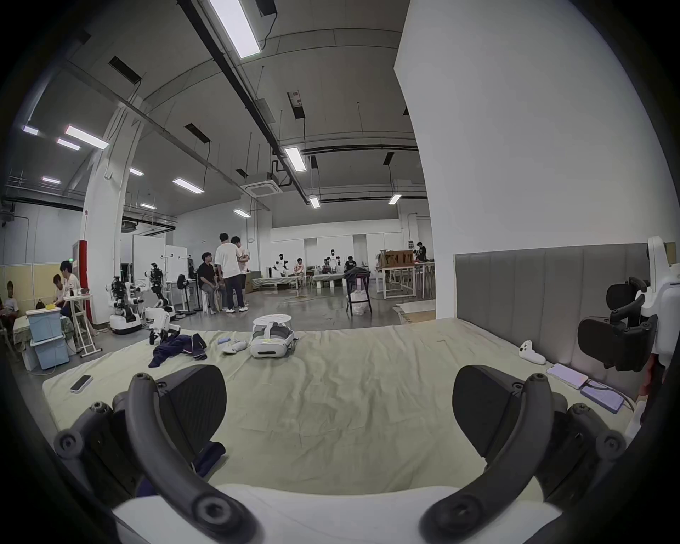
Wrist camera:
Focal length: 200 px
In terms of distance to the camera, between the spot at pixel (261, 147) and the spot at pixel (291, 434) the larger belongs to the spot at pixel (261, 147).
The distance from the spot at pixel (261, 147) to the spot at pixel (291, 434) is 742 cm.
Of the two, the spot at pixel (217, 157) and the spot at pixel (330, 107), the one nearest the camera is the spot at pixel (330, 107).
